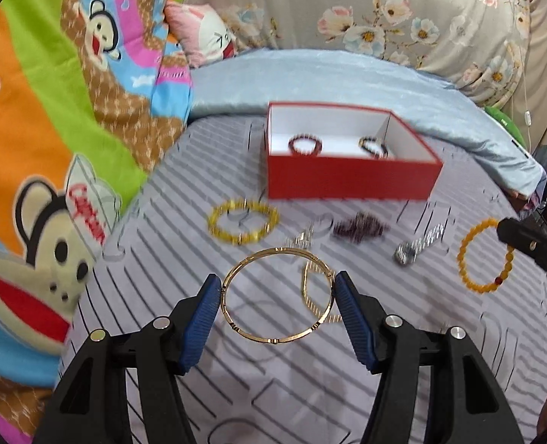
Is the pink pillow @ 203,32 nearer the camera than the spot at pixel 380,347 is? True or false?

false

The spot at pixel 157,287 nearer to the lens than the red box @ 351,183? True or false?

true

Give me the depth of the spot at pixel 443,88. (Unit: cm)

82.8

